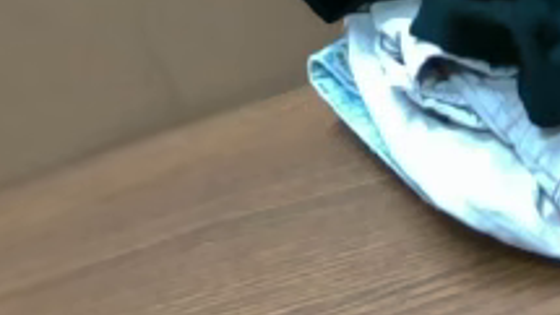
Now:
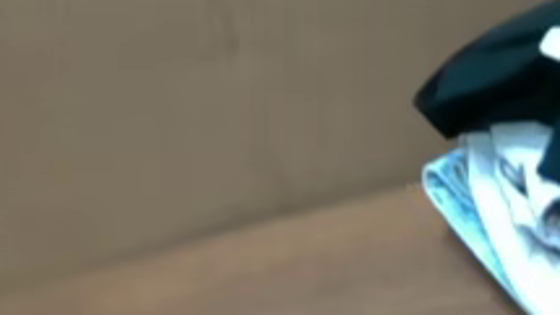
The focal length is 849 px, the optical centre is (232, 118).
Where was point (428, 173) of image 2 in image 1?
[313, 64]
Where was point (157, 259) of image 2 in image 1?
[45, 181]
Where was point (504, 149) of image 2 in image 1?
[382, 24]
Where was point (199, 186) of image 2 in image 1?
[84, 101]
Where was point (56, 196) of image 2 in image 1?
out of view
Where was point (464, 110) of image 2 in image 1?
out of view
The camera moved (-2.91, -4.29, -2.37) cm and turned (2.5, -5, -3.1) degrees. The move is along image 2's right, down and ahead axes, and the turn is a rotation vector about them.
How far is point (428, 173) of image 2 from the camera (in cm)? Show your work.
In image 1: (313, 64)
Lens distortion: small
Corrected for the turn = (313, 64) rotated by (-2.5, 5, 3.1) degrees = (390, 107)
Shift in y = 107 - 173 = -66 px
Pixels from centre = 107 - 118 = -11 px
Depth = (focal length * move down - pixels from centre * move ahead) / shift = (849 * (-4.29) - (-11) * (-2.37)) / (-66) = (-3642.21 - 26.07) / (-66) = -3668.28 / (-66) = 55.6 cm
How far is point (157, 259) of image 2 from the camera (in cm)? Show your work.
In image 1: (45, 181)
Lens distortion: small
Corrected for the turn = (45, 181) rotated by (-2.5, 5, 3.1) degrees = (117, 209)
Shift in y = 209 - 259 = -50 px
Pixels from centre = 209 - 118 = 91 px
Depth = (focal length * move down - pixels from centre * move ahead) / shift = (849 * (-4.29) - 91 * (-2.37)) / (-50) = (-3642.21 - (-215.67)) / (-50) = -3426.54 / (-50) = 68.5 cm
